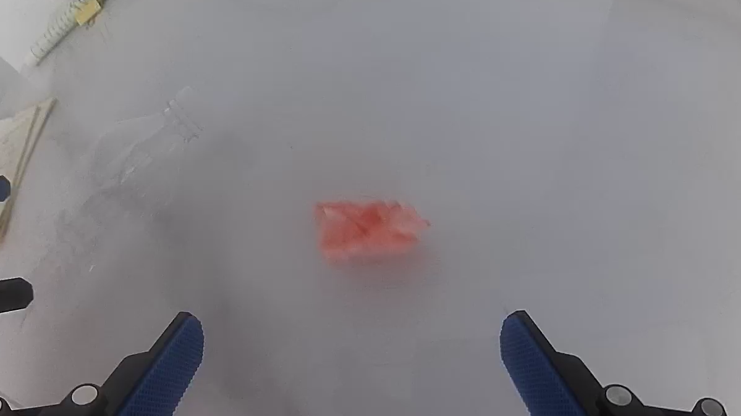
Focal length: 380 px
Which appears later when sweeping across the photo from left to right, the red wrapper or the bottle near column 139, row 150?
[A] the bottle
[B] the red wrapper

[B]

Suppose the picture is mirrored top-to-bottom. Is the bottle near column 139, row 150 then to the left or right of the red wrapper?
[A] right
[B] left

[B]

Suppose the bottle near column 139, row 150 and the red wrapper were aligned directly in front of the lens, one behind the other. Which would hide the other, the bottle near column 139, row 150 or the red wrapper?
[A] the red wrapper
[B] the bottle

[A]

Dragging both straight at the camera, does the bottle near column 139, row 150 reach it before the red wrapper?
[A] no
[B] yes

[A]

